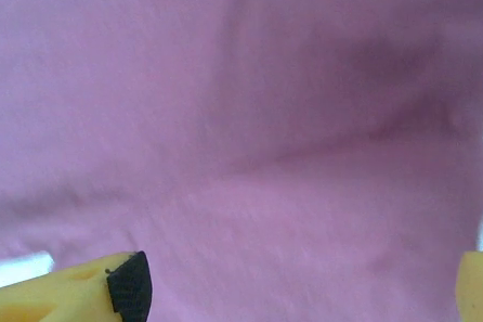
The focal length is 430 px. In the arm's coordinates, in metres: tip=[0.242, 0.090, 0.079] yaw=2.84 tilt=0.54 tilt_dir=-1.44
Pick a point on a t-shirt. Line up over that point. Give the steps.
T-shirt: pixel (311, 118)
Where the gripper would land: (346, 212)
Error right in the picture ≈ -0.013 m
Error up in the picture ≈ 0.036 m
Picture right, in the arm's axes = (cos(yaw), sin(yaw)) = (cos(2.84), sin(2.84)) = (-0.955, 0.297)
Picture up, in the arm's axes = (-sin(yaw), cos(yaw)) = (-0.297, -0.955)
Move = error right * picture right + error up * picture up = -0.013 * (-0.955, 0.297) + 0.036 * (-0.297, -0.955) = (0.002, -0.038) m
New position = tip + move = (0.242, 0.090) + (0.002, -0.038) = (0.244, 0.052) m
Length of the move = sqrt(0.002^2 + (-0.038)^2) = 0.038 m
Lined up before the move (within 0.02 m)? 0.038 >= 0.02, so no
